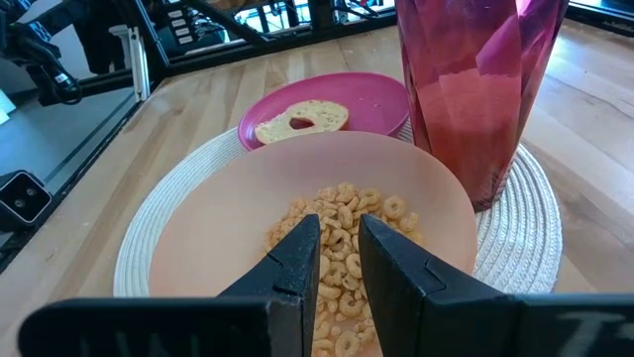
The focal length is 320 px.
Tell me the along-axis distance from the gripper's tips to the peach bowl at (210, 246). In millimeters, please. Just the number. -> 84
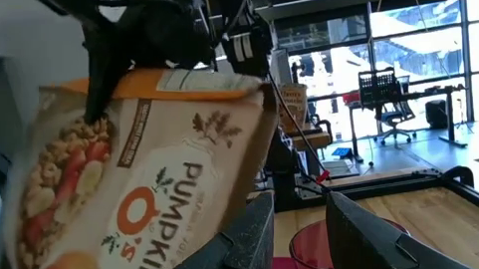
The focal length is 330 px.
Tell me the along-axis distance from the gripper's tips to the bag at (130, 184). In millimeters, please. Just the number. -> 140
